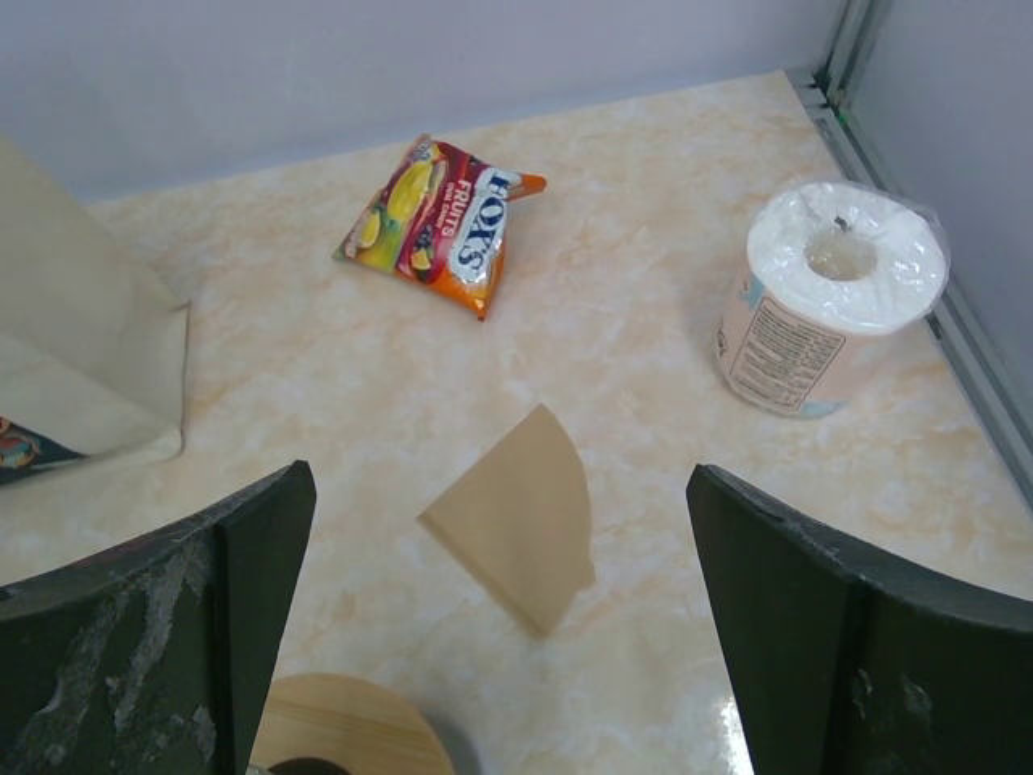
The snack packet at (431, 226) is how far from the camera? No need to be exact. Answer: 0.49 metres
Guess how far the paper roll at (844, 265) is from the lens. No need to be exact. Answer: 0.35 metres
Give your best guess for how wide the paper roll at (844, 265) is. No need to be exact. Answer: 0.09 metres
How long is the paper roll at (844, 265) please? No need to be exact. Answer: 0.14 metres
